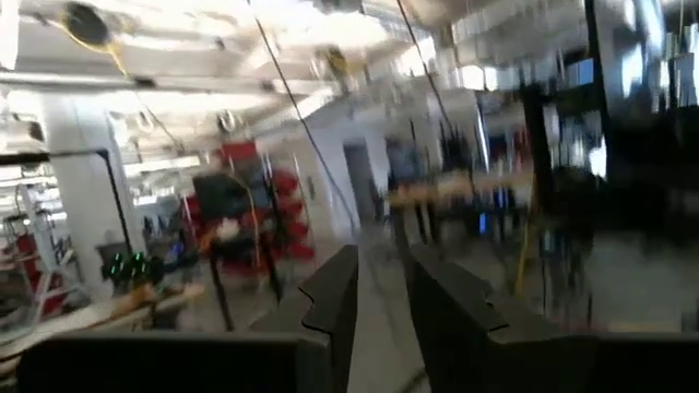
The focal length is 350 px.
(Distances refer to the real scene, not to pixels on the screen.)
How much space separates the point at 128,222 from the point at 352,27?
3.23m

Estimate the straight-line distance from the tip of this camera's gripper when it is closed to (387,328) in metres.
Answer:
2.85

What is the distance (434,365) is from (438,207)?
13.332ft

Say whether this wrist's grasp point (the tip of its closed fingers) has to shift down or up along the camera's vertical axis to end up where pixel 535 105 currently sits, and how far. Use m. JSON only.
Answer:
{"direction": "up", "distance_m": 0.905}

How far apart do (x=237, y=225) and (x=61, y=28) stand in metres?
2.43

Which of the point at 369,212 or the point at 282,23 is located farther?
the point at 369,212

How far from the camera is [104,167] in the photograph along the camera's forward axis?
11.868 ft

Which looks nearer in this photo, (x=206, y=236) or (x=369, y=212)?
(x=206, y=236)

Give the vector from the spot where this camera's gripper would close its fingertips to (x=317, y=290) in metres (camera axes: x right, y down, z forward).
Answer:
(-0.017, 0.000, -0.037)

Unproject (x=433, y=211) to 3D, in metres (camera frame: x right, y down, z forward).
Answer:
(0.924, 0.129, 4.053)

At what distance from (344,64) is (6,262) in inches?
166.33

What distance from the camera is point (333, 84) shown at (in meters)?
4.80

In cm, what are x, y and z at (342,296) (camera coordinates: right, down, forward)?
(-0.2, 2.0, 7.2)

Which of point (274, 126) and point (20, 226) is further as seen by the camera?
point (274, 126)

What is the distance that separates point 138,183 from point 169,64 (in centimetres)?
137.9

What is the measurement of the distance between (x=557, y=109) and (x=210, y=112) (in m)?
3.86

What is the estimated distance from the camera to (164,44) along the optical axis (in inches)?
143.74

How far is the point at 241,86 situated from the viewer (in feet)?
15.08

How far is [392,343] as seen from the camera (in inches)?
99.34

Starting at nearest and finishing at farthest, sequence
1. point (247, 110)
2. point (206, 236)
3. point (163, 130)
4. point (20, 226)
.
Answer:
point (206, 236)
point (20, 226)
point (163, 130)
point (247, 110)

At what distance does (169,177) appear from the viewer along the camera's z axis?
4.09m

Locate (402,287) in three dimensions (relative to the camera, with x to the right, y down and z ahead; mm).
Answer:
(499, 873, 3521)

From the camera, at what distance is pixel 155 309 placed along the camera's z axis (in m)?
1.96

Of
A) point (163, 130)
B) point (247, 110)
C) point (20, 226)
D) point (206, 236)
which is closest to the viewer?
point (206, 236)

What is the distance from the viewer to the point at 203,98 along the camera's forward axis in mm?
4379

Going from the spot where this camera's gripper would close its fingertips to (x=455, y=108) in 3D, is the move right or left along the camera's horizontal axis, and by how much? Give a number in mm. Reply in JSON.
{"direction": "right", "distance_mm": 1182}

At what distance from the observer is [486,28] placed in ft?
12.37
